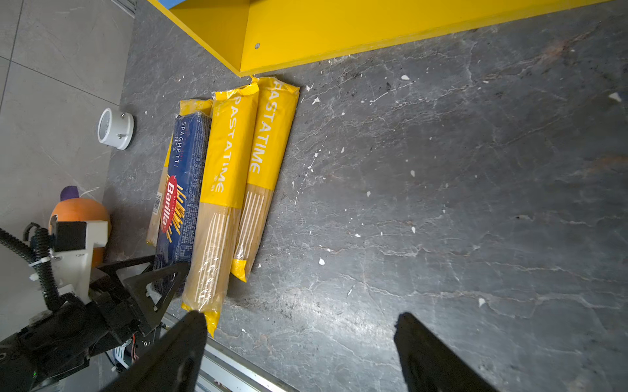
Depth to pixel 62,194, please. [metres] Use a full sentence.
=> Pixel 62,194 lies at roughly 0.485 metres from the camera.
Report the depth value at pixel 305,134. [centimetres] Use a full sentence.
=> Pixel 305,134 is at a depth of 30.7 centimetres.
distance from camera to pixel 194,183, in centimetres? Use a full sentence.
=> The z-distance from the camera to pixel 194,183 is 33.0 centimetres.
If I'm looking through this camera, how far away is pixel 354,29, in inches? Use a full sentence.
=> Seen from the camera, pixel 354,29 lies at a depth of 10.9 inches.
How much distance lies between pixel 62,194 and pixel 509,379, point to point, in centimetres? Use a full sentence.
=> Going straight from pixel 62,194 to pixel 509,379 covers 77.8 centimetres.
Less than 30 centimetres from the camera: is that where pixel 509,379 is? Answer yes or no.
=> yes
